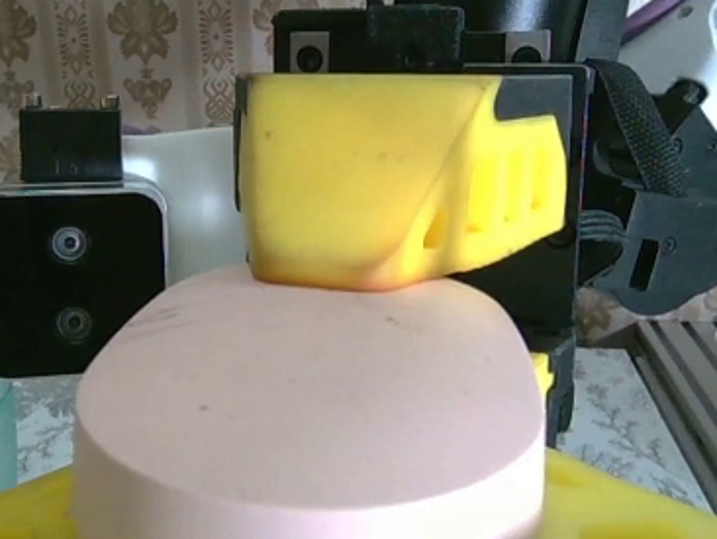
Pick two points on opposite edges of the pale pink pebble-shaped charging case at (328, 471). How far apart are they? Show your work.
Actual size ≈ 3.7 cm
Endpoints: (75, 471), (541, 471)
Size in the image = 541 - 75 = 466 px
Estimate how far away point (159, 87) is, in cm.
73.5
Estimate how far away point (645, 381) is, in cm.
63.4
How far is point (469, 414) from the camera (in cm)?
6.2
